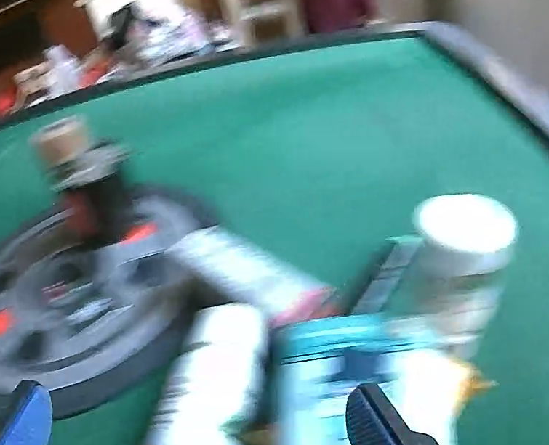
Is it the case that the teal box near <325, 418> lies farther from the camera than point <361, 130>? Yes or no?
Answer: No
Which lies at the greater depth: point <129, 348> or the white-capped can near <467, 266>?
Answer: point <129, 348>
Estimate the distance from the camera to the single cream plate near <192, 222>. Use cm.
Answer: Not in this picture
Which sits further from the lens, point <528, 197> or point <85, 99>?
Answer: point <85, 99>
